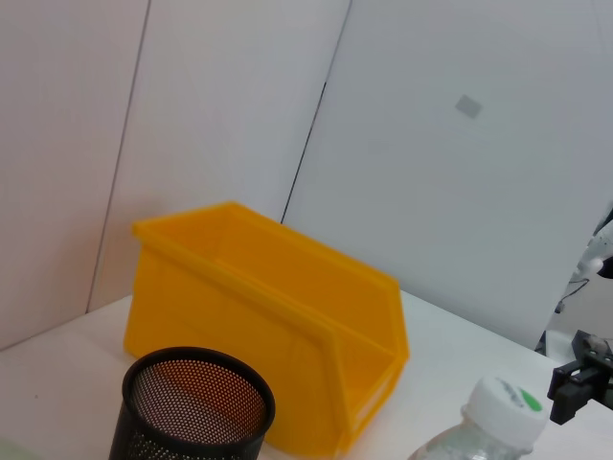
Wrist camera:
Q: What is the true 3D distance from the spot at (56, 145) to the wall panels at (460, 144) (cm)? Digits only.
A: 53.2
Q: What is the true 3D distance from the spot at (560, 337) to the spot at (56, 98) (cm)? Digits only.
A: 233.7
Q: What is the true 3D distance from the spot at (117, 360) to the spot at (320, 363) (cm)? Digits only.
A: 18.9
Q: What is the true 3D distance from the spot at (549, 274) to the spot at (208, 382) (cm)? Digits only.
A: 56.8
